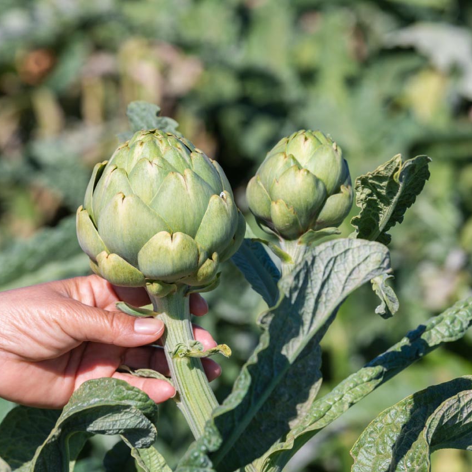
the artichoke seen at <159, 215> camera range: 75.1 centimetres
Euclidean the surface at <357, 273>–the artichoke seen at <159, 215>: 13.9 centimetres
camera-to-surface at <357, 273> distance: 76.6 centimetres
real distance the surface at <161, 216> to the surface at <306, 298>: 11.3 centimetres
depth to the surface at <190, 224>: 75.7 centimetres
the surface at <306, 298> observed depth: 77.0 centimetres
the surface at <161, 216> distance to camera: 75.2 centimetres
